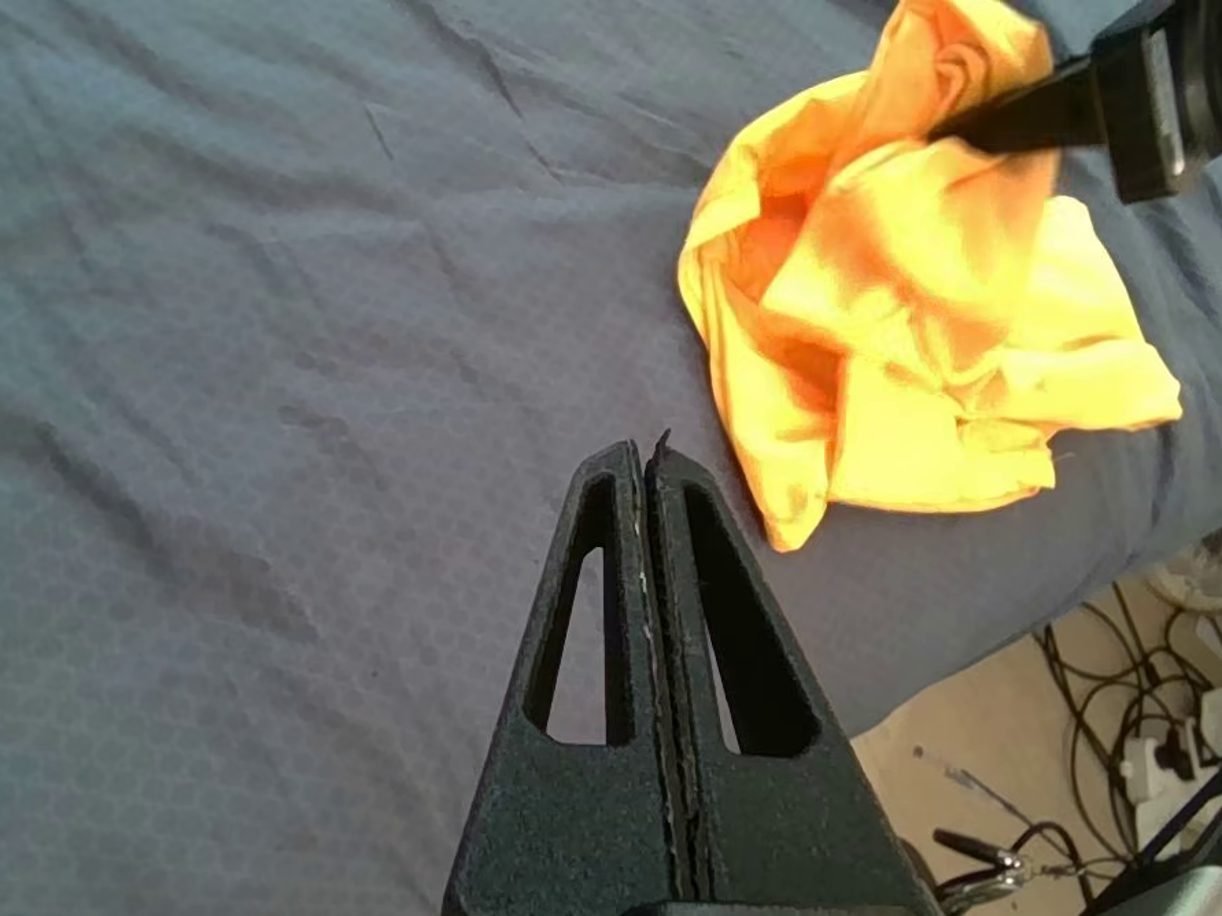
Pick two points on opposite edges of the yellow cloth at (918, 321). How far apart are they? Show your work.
Actual size ~ 20.1 cm
Opposite edges: (828, 83), (990, 507)
Size in pixels = sqrt((990 - 828)**2 + (507 - 83)**2) = 454 px
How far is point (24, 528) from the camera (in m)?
0.236
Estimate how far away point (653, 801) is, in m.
0.077
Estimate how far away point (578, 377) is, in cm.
33.5
